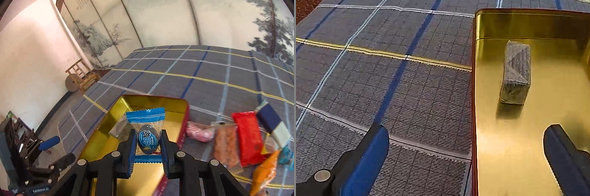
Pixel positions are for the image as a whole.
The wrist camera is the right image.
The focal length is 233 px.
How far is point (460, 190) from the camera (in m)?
0.177
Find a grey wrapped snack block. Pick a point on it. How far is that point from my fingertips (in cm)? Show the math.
Where the fingertips would meet: at (466, 126), depth ≈ 13.1 cm
Grey wrapped snack block: at (515, 77), depth ≈ 21.6 cm
Forward = object depth - fingertip depth = 21.6 - 13.1 = 8.5 cm
Right of the fingertips ≈ 4.7 cm
Down from the fingertips ≈ -2.4 cm
Total distance = √(forward² + right² + down²) = √(8.5² + 4.7² + (-2.4)²) = 10.0 cm
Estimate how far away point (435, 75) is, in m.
0.268
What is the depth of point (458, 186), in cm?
18.0
